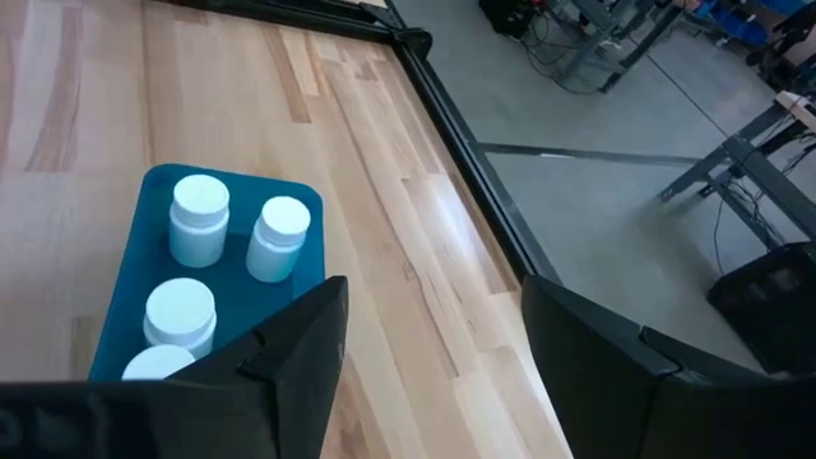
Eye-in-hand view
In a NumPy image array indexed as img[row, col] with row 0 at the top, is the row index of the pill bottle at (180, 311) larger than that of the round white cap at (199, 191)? yes
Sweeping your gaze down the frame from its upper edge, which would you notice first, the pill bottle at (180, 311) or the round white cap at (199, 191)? the round white cap
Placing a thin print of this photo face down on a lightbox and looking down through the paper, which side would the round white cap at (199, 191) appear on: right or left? right
